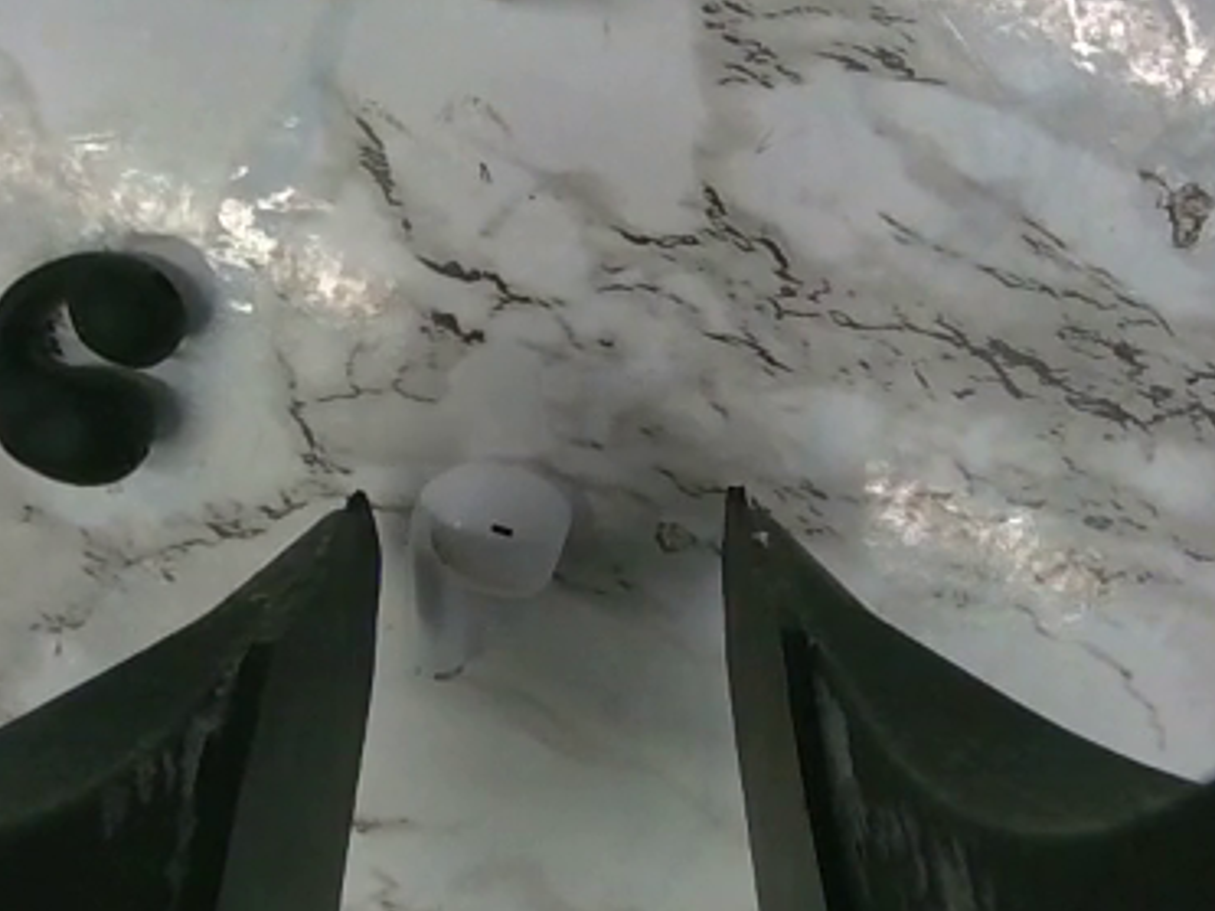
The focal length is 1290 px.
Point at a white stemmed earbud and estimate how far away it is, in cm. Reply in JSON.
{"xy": [494, 524], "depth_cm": 15.8}
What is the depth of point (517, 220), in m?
0.147
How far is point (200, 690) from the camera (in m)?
0.092
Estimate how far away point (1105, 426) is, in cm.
15.1
